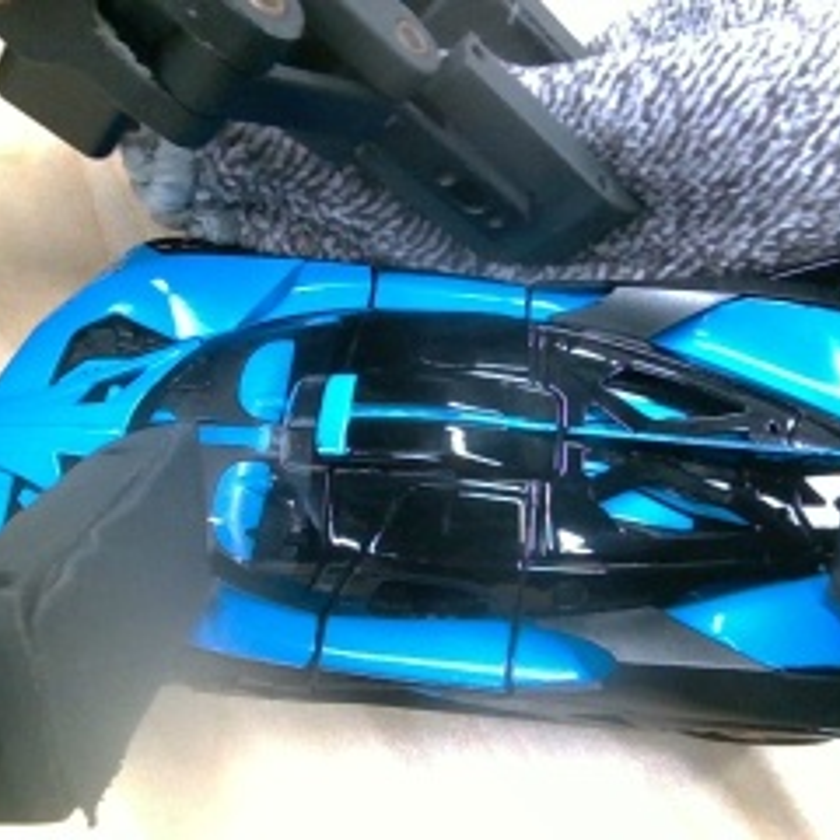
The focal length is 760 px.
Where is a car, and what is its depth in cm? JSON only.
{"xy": [530, 463], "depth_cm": 9.4}
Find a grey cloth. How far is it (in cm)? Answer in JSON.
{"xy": [792, 131], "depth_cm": 10.9}
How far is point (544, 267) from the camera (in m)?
0.123
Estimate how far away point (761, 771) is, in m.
0.110
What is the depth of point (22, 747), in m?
0.062
